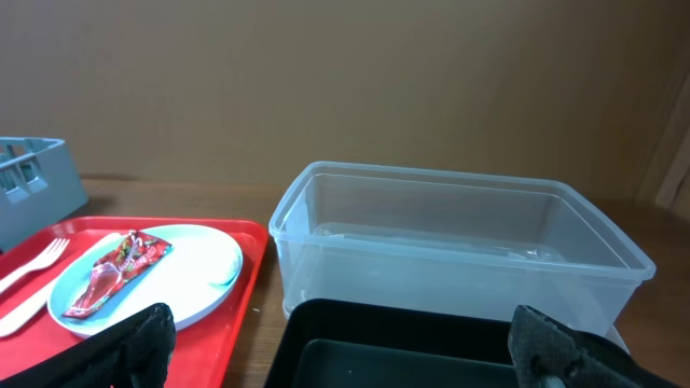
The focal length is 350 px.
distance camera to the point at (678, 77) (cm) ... 52.8
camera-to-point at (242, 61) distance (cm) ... 54.5
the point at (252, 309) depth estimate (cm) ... 35.7
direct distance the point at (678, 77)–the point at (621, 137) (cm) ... 10.7
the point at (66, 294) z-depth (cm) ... 34.7
